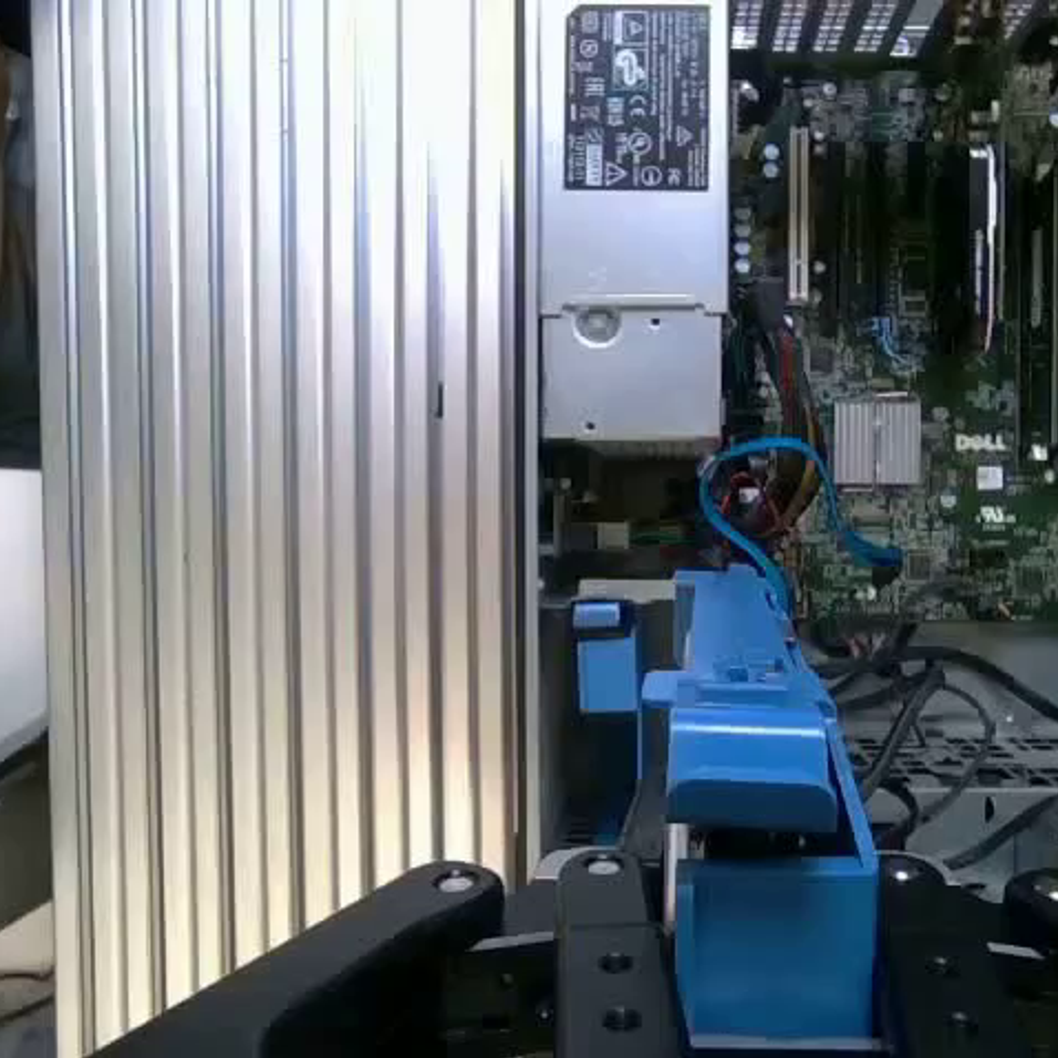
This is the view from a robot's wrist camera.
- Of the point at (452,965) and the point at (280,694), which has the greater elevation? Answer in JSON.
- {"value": "point at (452,965)"}
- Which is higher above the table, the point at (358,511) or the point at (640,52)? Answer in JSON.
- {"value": "point at (640,52)"}
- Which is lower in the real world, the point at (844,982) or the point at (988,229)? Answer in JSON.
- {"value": "point at (988,229)"}
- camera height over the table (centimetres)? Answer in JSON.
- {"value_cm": 46.9}
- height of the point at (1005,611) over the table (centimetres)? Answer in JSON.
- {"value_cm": 2.4}
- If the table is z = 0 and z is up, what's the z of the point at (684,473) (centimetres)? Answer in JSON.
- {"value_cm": 2.5}
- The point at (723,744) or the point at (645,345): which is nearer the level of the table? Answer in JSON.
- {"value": "point at (645,345)"}
